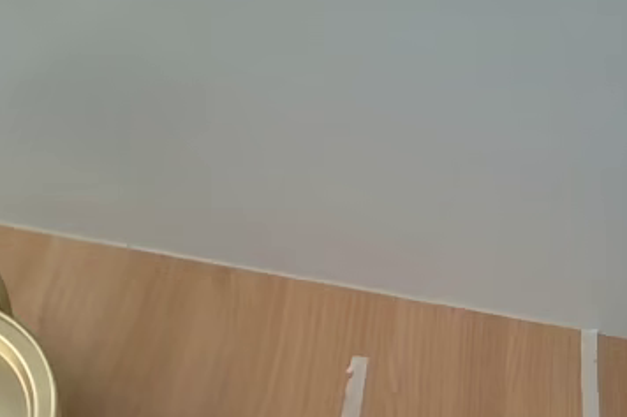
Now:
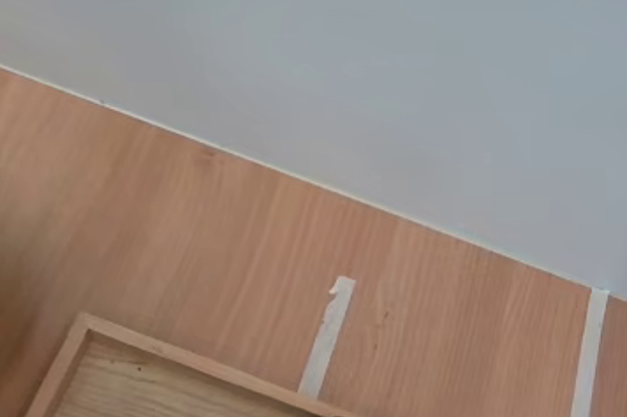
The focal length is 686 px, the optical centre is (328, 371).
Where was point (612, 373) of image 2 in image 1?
[614, 401]
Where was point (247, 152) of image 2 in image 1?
[257, 265]
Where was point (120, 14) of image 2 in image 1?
[137, 173]
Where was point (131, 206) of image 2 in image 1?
[164, 326]
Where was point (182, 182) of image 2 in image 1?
[205, 299]
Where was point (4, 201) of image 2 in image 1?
[57, 340]
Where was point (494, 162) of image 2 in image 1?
[468, 236]
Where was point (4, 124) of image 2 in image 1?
[50, 276]
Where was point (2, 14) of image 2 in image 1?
[41, 189]
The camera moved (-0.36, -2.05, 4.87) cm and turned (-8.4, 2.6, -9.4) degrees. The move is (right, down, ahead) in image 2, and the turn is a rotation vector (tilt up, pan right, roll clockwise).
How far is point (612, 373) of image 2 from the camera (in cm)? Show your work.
Same point in image 1: (614, 401)
Lens distortion: small
Corrected for the turn = (614, 401) rotated by (8.4, -2.6, 9.4) degrees = (578, 344)
Parallax in x = 578 - 612 = -34 px
Pixels from centre = 578 - 328 = 250 px
Depth = (focal length × move right - pixels from centre × move ahead) / parallax = (686 × (-0.36) - 250 × 4.87) / (-34) = (-246.96 - 1217.5) / (-34) = -1464.46 / (-34) = 43.1 cm
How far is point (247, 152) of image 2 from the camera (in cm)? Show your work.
Same point in image 1: (257, 265)
Lens distortion: small
Corrected for the turn = (257, 265) rotated by (8.4, -2.6, 9.4) degrees = (250, 145)
Parallax in y = 145 - 152 = -7 px, too small to triangulate
Depth ≈ 44.4 cm
